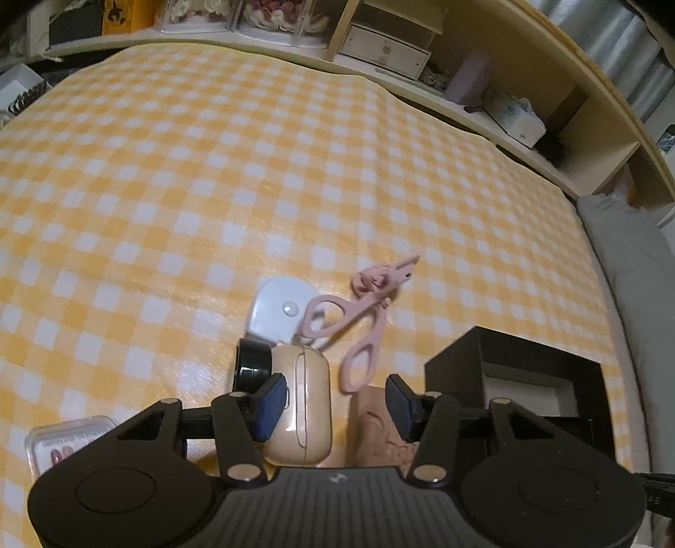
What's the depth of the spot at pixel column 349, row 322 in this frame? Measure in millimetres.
245 mm
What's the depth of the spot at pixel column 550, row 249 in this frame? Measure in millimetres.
429 mm
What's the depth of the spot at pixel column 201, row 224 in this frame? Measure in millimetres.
232 mm
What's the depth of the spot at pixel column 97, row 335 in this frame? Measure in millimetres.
165 mm
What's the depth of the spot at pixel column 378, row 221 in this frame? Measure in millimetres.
305 mm
